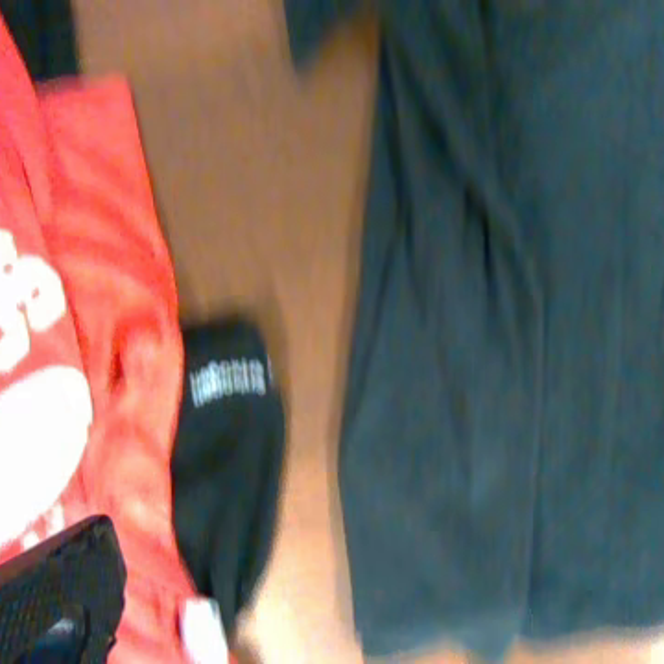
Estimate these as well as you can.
from the fingertips, is the black garment seen at <646, 351> under 40 centimeters away
True or false?
True
What is the remaining forward travel for the fingers to reach the red cloth seen at <2, 334>? Give it in cm.
26.0
Estimate how far the red cloth seen at <2, 334> sits to the left or right of the gripper tips. Give it in cm. Use signs: + is right.
-25.8
